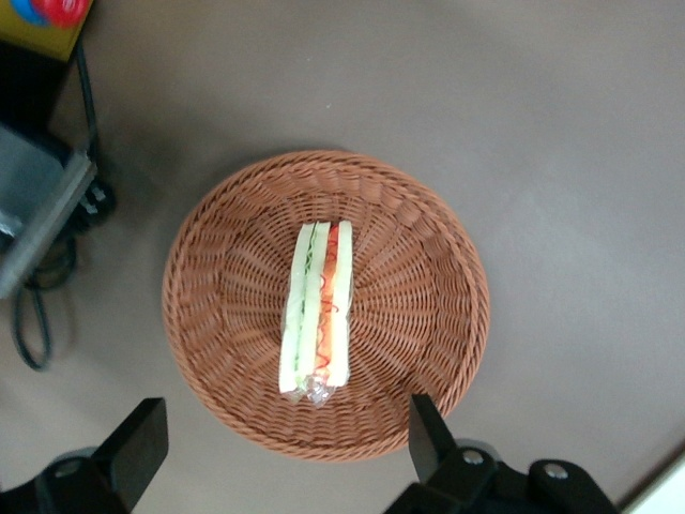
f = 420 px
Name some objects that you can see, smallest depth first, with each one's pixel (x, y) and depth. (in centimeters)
wrapped sandwich: [315, 342]; 31.5 cm
brown wicker basket: [420, 315]; 40.5 cm

